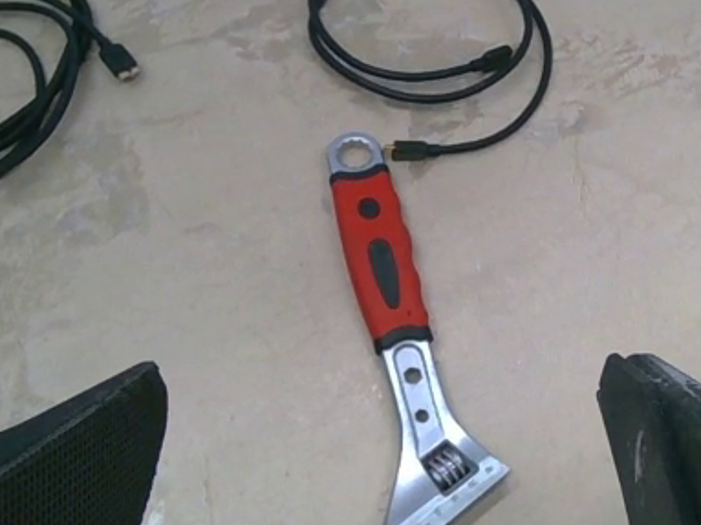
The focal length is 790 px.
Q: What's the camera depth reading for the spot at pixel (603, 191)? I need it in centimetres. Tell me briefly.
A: Estimated at 44.6 cm.
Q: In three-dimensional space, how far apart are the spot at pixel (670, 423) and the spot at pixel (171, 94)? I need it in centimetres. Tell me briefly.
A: They're about 42.7 cm apart.
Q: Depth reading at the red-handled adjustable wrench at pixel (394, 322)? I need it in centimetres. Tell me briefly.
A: The red-handled adjustable wrench at pixel (394, 322) sits about 39.3 cm away.
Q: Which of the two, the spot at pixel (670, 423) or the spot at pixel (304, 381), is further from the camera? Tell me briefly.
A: I'd go with the spot at pixel (304, 381).
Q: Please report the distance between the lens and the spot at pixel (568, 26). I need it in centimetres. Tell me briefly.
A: About 51.0 cm from the camera.
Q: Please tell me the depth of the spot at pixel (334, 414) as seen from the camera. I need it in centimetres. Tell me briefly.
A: It's 38.7 cm away.
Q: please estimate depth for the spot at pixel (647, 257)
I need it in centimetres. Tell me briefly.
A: About 42.4 cm from the camera.
